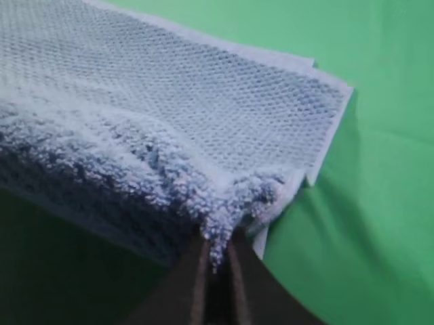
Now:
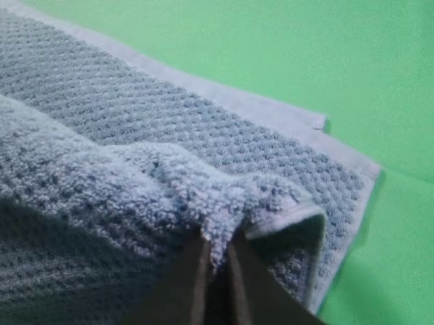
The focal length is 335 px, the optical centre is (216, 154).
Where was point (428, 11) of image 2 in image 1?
[379, 14]
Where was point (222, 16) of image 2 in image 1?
[228, 25]
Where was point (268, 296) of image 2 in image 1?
on the gripper
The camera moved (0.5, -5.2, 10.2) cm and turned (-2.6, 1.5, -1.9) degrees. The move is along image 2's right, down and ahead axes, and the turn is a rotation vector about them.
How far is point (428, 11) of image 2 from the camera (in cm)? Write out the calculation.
In image 1: (379, 14)
Lens distortion: small
Corrected for the turn = (379, 14) rotated by (2.6, -1.5, 1.9) degrees = (376, 3)
Disparity in x = 376 − 428 = -52 px
Pixels from centre = 376 − 216 = 160 px
Depth = (focal length × move right − pixels from centre × move ahead) / disparity = (335 × 0.5 − 160 × 10.2) / (-52) = (167.5 − 1632) / (-52) = -1464.5 / (-52) = 28.2 cm
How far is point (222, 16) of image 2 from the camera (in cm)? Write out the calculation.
In image 1: (228, 25)
Lens distortion: small
Corrected for the turn = (228, 25) rotated by (2.6, -1.5, 1.9) degrees = (224, 8)
Disparity in y = 8 − 16 = -8 px, too small to triangulate
Depth by eye ≈ 29.8 cm
